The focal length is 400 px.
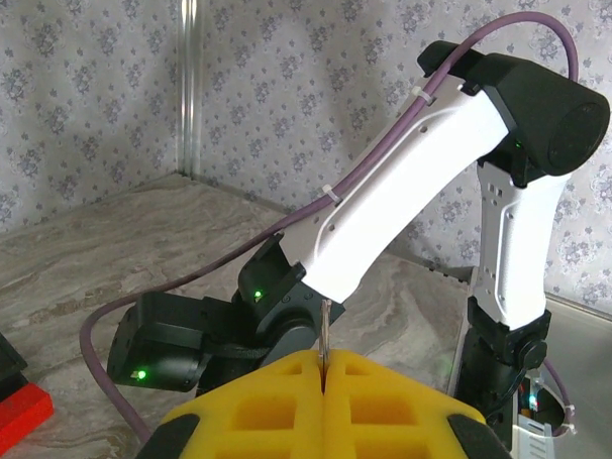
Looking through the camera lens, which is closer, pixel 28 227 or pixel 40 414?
pixel 40 414

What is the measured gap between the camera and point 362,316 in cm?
61.5

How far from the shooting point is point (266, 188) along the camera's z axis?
968 millimetres

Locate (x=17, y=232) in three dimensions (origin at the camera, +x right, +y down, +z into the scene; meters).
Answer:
(-0.484, 0.005, 0.671)

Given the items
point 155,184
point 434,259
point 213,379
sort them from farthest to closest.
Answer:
1. point 155,184
2. point 434,259
3. point 213,379

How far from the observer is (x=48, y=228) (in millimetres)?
692

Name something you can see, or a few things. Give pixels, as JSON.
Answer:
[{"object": "thin pale keyring", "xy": [324, 331]}]

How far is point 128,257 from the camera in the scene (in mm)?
653

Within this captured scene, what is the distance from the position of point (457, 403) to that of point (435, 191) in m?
0.24

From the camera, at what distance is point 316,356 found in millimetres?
86

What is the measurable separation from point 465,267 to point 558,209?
208 mm

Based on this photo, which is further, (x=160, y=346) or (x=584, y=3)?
(x=584, y=3)

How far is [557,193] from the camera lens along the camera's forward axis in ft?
1.12

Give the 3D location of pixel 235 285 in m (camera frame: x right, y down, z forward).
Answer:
(-0.111, 0.090, 0.634)

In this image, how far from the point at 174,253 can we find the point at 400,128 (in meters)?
0.51

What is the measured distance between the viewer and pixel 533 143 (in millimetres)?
277

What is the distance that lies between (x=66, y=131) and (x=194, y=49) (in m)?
0.34

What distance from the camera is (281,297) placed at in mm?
283
